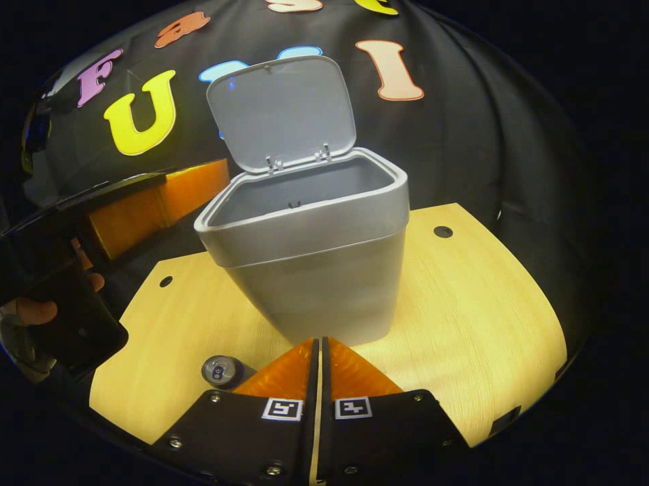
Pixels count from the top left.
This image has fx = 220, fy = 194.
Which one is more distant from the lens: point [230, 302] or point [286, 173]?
Of point [230, 302] and point [286, 173], the one sitting further away is point [230, 302].
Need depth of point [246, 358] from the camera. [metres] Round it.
The z-distance from the camera to point [246, 358] is 0.31 m.
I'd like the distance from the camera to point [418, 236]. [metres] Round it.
Along the camera's viewing axis, point [418, 236] is 0.50 m out.
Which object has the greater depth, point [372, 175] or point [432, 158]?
Of point [372, 175] and point [432, 158], the one farther from the camera is point [432, 158].
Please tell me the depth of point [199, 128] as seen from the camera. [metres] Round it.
The distance between the lens and point [199, 128] is 0.43 m.
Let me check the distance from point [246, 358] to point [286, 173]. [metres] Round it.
Measured point to point, point [246, 358] and point [286, 173] are 0.35 m apart.
